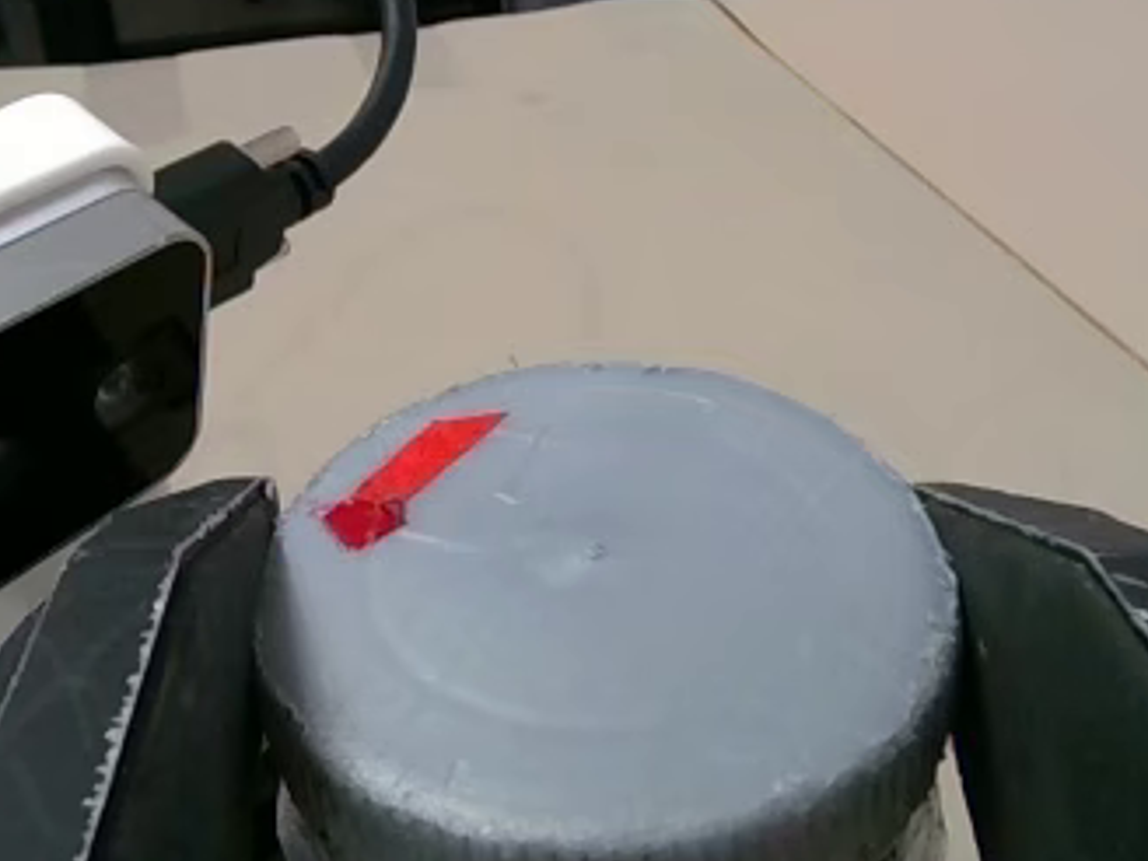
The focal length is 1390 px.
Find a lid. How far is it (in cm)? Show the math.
Location: (603, 610)
Opposite edges: (264, 659), (953, 659)
Size in the image = 953 − 264 = 689 px
True size ≈ 4.4 cm
Distance from the camera = focal length × true size ÷ size in the image = 1390 × 4.4 ÷ 689 = 8.9 cm
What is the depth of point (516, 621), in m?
0.089
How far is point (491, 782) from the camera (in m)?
0.080
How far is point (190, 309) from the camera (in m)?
0.157
